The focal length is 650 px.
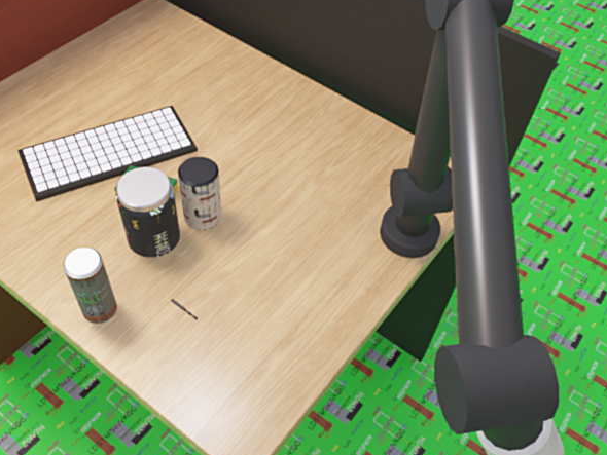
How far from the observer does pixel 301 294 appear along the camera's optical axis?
3.452 feet

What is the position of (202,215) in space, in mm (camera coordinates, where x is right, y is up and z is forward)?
(-170, 21, 1083)

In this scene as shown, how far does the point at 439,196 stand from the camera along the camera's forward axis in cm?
101.1

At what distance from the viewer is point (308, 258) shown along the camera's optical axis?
109.7 cm

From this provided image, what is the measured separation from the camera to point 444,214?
117.4 centimetres

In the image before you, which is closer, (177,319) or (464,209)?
(464,209)

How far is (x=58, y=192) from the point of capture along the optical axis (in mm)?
1142

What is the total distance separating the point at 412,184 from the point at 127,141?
1.817 feet

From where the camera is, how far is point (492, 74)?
713mm

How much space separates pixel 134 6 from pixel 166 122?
423 millimetres

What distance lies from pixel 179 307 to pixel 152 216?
0.496 feet

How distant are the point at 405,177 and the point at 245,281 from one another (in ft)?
1.02

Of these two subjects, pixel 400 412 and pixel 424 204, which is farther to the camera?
pixel 400 412

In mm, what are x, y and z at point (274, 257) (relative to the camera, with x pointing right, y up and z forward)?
(-50, -50, 1094)

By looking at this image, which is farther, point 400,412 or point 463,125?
point 400,412

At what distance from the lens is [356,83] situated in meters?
1.35

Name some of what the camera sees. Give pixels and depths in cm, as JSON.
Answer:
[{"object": "can", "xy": [91, 285], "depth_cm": 91.3}, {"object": "jar", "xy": [148, 212], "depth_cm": 98.7}, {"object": "keyboard", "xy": [105, 152], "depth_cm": 120.0}]

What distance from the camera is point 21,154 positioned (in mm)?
1185
